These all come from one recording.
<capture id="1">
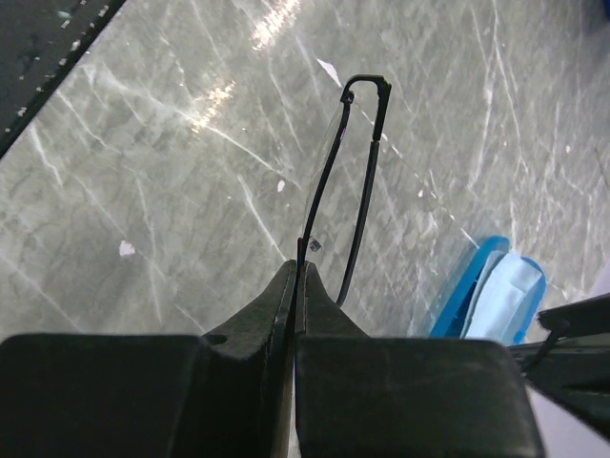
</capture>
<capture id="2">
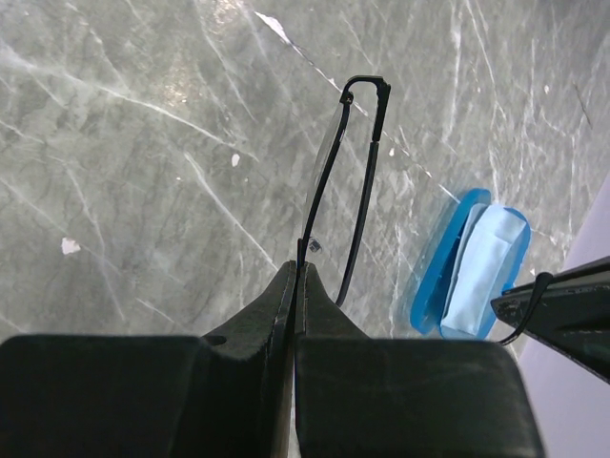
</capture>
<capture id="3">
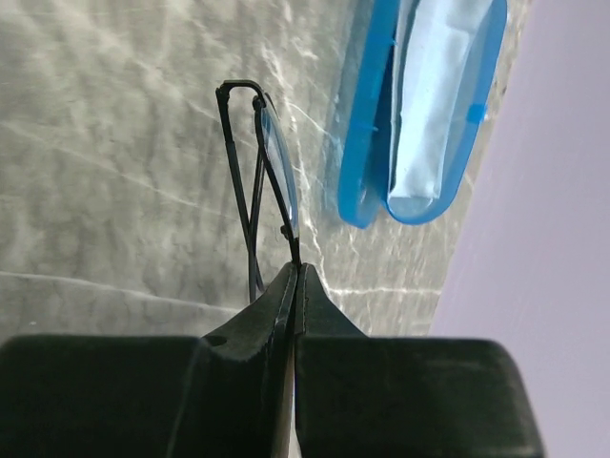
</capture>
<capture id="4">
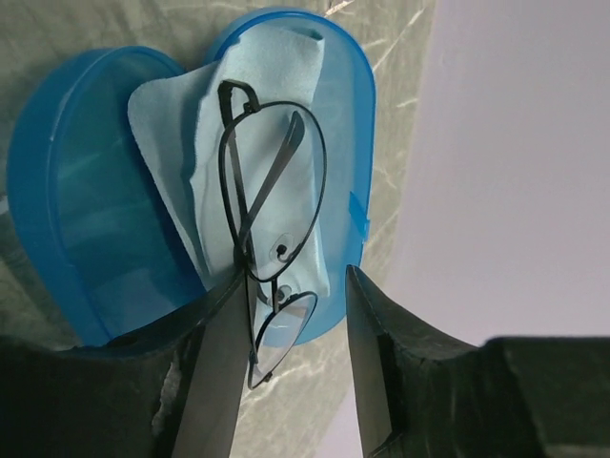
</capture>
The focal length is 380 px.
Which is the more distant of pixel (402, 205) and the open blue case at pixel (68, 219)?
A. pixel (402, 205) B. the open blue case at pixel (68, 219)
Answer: A. pixel (402, 205)
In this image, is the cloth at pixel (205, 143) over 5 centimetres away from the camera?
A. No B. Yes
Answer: B. Yes
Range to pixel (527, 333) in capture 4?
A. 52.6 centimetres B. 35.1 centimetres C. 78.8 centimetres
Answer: A. 52.6 centimetres
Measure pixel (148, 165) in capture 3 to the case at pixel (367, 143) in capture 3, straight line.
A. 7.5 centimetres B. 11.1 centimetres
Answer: B. 11.1 centimetres
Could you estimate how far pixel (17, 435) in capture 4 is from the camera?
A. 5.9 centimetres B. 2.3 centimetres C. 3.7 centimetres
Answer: C. 3.7 centimetres
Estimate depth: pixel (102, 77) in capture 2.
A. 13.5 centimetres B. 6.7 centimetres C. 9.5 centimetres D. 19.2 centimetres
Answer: D. 19.2 centimetres
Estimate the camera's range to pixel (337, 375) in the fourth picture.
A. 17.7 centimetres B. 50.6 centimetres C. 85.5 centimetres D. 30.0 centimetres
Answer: B. 50.6 centimetres
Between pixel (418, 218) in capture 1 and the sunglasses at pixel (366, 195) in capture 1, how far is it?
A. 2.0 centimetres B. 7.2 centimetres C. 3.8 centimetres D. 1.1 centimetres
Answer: B. 7.2 centimetres
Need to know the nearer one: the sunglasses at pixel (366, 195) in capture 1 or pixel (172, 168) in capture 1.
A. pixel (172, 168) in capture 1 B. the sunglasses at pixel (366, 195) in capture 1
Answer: A. pixel (172, 168) in capture 1
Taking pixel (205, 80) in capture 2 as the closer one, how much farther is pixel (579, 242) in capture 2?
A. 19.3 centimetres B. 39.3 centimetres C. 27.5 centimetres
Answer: B. 39.3 centimetres
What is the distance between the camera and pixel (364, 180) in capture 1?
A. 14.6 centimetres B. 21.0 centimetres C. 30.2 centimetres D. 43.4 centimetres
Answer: C. 30.2 centimetres
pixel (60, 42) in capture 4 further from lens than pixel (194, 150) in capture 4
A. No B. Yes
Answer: A. No
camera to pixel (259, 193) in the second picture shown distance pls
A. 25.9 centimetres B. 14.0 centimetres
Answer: A. 25.9 centimetres
